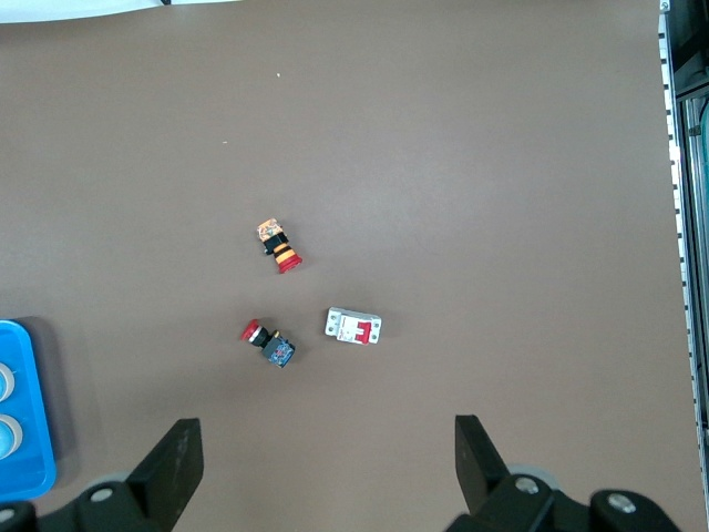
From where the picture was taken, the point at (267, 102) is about 0.638m away.
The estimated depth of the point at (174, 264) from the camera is 0.643m.
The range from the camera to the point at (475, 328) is 0.676m.
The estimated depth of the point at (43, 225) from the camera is 0.629m.
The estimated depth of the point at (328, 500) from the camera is 0.679m.
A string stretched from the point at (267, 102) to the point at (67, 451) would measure 0.613m.
